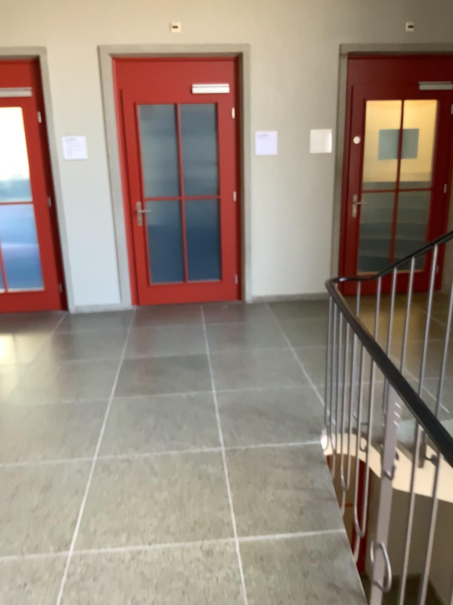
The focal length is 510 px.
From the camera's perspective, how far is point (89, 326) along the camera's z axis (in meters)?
4.77

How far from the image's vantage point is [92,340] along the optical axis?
441 centimetres

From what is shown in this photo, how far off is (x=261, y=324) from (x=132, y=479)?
2405 millimetres

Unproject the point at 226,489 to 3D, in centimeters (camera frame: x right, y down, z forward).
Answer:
(0, 93, 246)

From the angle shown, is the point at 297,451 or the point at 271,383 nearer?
the point at 297,451

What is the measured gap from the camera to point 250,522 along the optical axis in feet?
7.36

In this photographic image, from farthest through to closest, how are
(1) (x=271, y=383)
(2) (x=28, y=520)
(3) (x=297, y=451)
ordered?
1. (1) (x=271, y=383)
2. (3) (x=297, y=451)
3. (2) (x=28, y=520)

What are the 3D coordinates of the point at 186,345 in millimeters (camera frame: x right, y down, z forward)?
(-327, 411, 4273)

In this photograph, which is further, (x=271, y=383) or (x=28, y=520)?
(x=271, y=383)

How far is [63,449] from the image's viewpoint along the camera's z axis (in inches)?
111

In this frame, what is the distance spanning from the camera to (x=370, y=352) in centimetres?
179

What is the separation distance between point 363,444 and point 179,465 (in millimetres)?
1042

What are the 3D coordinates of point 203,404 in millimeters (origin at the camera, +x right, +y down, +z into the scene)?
(-145, 694, 3283)

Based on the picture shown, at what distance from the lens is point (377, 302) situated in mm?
3248

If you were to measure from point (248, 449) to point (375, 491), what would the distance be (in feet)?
3.64

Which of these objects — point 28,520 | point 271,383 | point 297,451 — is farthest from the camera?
point 271,383

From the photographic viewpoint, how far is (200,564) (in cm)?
203

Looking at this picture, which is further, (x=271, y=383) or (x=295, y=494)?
(x=271, y=383)

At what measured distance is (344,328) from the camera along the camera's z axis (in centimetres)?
232

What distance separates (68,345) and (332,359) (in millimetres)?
2661

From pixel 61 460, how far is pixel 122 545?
741 mm

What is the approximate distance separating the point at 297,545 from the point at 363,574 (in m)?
0.28

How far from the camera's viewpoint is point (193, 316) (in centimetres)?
497
